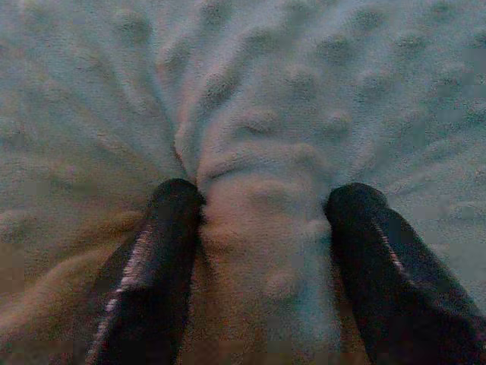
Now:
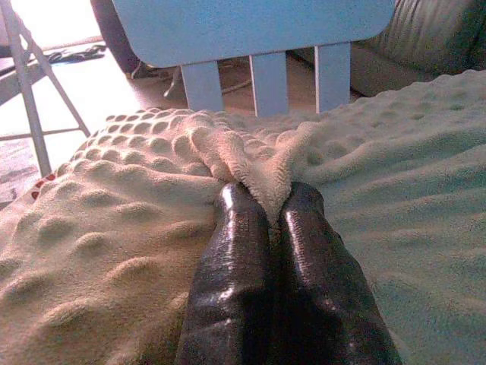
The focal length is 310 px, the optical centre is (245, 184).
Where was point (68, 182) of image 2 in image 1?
out of view
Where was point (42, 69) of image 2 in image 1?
out of view
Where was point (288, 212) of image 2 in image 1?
moved
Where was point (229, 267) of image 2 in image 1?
moved
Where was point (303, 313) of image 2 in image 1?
on the gripper
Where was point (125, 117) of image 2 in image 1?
out of view
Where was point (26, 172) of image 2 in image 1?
out of view
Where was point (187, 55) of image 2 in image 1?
out of view
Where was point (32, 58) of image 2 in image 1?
out of view
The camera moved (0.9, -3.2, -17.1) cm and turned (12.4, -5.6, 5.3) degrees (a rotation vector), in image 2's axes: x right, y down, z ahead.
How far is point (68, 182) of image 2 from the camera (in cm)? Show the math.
Match in image 1: out of view, so can't triangulate
Depth by eye ≈ 12.3 cm
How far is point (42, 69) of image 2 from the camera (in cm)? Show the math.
Match in image 1: out of view, so can't triangulate
Depth by eye ≈ 72.6 cm
